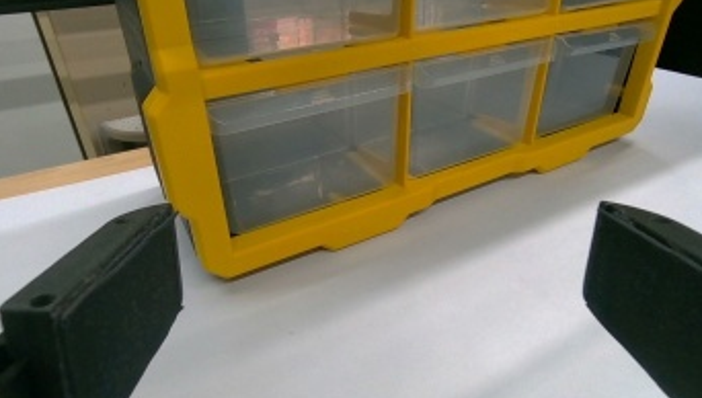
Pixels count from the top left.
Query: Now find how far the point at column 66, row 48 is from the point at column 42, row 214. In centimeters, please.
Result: 104.4 centimeters
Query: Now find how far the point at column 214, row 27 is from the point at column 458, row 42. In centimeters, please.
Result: 14.3 centimeters
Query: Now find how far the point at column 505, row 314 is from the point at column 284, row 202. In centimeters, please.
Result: 13.6 centimeters
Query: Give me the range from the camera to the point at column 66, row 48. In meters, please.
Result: Estimated at 1.127 meters.
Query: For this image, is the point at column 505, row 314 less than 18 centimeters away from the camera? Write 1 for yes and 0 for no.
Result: 0
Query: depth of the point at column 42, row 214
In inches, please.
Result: Around 12.5 inches.
